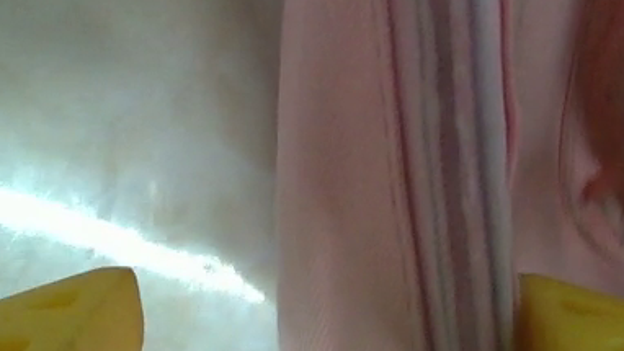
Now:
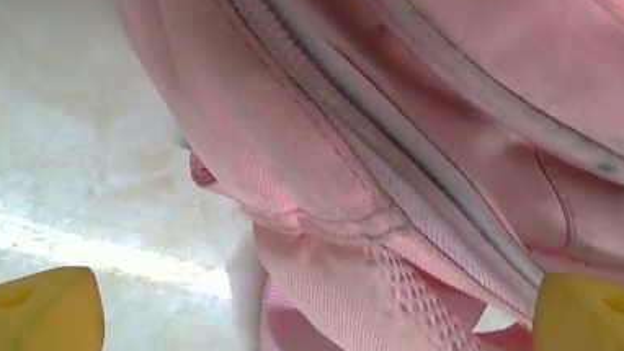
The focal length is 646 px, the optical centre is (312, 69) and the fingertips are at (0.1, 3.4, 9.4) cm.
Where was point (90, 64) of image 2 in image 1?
[101, 107]
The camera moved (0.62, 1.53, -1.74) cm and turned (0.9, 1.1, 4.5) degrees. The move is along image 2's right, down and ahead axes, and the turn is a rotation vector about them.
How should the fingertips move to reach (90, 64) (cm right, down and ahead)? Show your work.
Match in image 1: (101, 107)
Lens distortion: small
Corrected for the turn = (101, 107) rotated by (-0.9, -1.1, -4.5) degrees = (91, 135)
Shift in y = 135 − 64 = 71 px
Pixels from centre = 135 − 69 = 66 px
Depth = (focal length × move down − pixels from centre × move ahead) / shift = (646 × 1.53 − 66 × (-1.74)) / 71 = (988.38 − (-114.84)) / 71 = 1103.22 / 71 = 15.5 cm
Right of the camera = (x − centre x) × depth / focal length = (90 − 312) × 15.5 / 646 = -5.3 cm
Down from the camera = (y − centre y) × depth / focal length = (64 − 69) × 15.5 / 646 = -0.1 cm
Offset = (right, down, depth) − fingertips = (-5.3, -0.1, 15.5) − (0.1, 3.4, 9.4) = (-5.4, -3.5, 6.1) cm
If I closed now, would that point be between the fingertips? no
